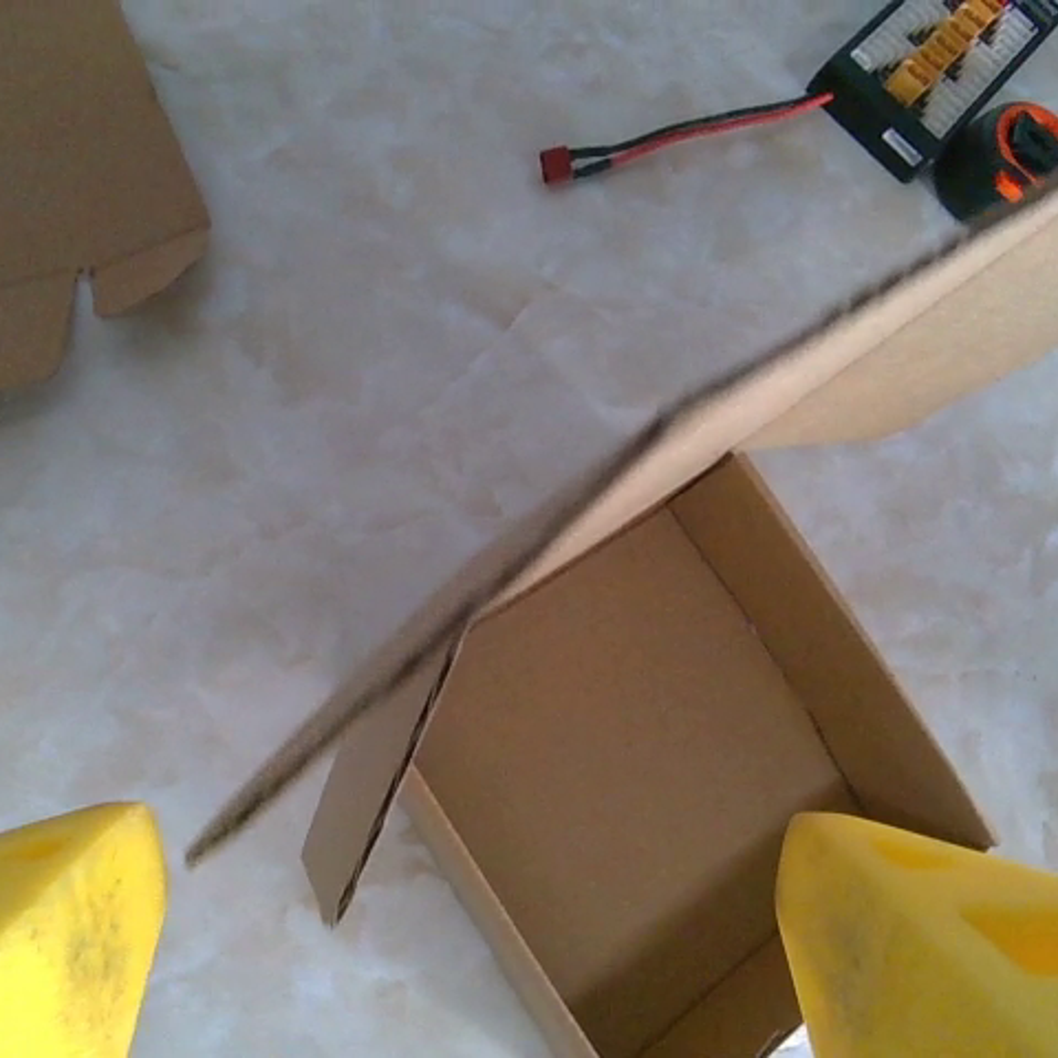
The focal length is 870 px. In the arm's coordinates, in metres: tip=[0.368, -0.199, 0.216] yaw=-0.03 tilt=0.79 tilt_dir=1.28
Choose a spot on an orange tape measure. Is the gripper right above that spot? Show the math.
Orange tape measure: at (1015, 150)
Spot straight below the gripper: (321, 819)
Gap right in the image ~ 0.285 m
Gap up in the image ~ 0.280 m
Image right, in the arm's axes = (cos(yaw), sin(yaw)) = (cos(-0.03), sin(-0.03)) = (1.000, -0.030)
Image up, in the arm's axes = (-sin(yaw), cos(yaw)) = (0.030, 1.000)
Move = gap right * image right + gap up * image up = 0.285 * (1.000, -0.030) + 0.280 * (0.030, 1.000) = (0.293, 0.271) m
Target = tip + move = (0.368, -0.199) + (0.293, 0.271) = (0.661, 0.072) m
Length of the move = sqrt(0.293**2 + 0.271**2) = 0.399 m
Lined up (within 0.02 m)? 0.399 >= 0.02, so no
